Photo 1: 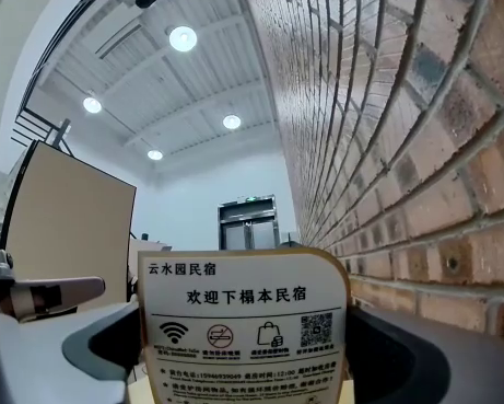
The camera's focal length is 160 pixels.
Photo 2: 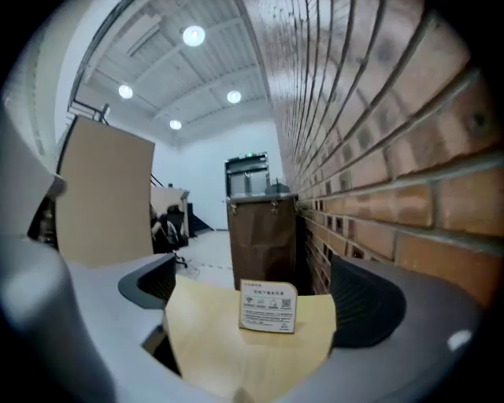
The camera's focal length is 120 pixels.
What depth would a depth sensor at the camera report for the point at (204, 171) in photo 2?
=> ~5.44 m
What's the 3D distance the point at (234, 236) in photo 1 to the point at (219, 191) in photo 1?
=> ~1.74 m
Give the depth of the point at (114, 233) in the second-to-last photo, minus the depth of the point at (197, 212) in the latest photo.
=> -4.43 m
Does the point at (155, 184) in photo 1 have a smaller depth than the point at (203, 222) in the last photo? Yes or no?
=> no
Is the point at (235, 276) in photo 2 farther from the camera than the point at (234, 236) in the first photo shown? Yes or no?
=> no
